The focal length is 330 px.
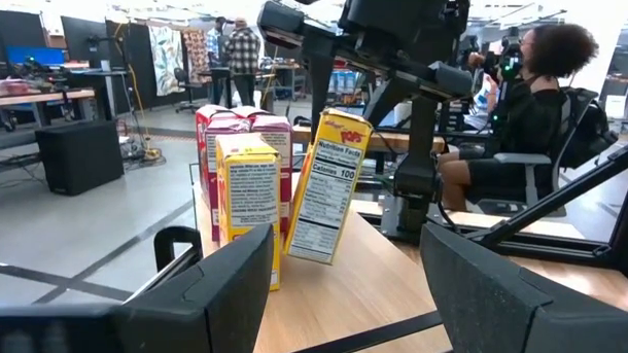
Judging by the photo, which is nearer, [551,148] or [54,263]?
[551,148]

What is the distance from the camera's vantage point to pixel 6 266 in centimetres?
194.9

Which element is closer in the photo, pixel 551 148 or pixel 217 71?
pixel 551 148

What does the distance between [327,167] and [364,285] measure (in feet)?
0.37

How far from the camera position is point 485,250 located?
8.2 centimetres

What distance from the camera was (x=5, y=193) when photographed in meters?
2.88

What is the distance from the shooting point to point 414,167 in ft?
1.97

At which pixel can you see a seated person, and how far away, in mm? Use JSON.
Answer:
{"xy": [534, 116], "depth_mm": 1672}

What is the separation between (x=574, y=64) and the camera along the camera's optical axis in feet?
5.35

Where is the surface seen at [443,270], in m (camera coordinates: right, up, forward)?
(0.035, -0.025, 0.089)

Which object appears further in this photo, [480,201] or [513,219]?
[480,201]

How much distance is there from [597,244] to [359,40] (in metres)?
0.65

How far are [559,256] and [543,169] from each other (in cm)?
129.8

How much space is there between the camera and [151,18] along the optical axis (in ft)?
14.11

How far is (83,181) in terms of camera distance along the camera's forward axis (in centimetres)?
292.5

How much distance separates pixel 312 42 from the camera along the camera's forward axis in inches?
10.76

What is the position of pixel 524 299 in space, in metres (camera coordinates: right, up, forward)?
(0.039, -0.023, 0.060)

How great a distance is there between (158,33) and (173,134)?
4.417ft
